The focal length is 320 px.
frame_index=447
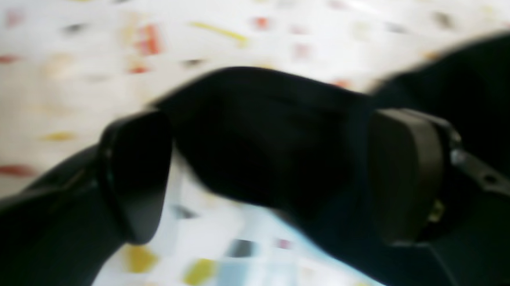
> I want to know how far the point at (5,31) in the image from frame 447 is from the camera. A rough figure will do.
0.13 m
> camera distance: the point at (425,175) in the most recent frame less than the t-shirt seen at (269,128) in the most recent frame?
Yes
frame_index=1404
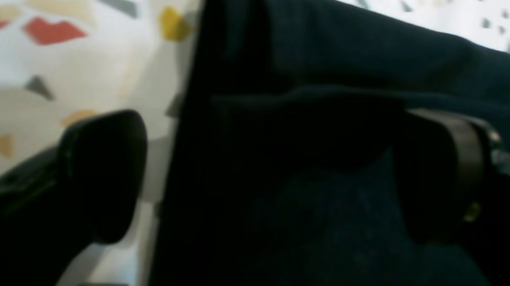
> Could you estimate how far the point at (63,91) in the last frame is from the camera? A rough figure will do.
0.11 m
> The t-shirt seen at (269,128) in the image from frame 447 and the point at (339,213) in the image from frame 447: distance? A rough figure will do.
0.05 m
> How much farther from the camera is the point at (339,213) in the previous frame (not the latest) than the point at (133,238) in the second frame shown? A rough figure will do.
0.04 m
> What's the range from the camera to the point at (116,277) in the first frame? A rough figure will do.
0.13 m
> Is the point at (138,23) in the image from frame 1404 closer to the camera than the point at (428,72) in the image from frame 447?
Yes
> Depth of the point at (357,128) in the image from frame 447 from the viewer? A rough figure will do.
0.16 m
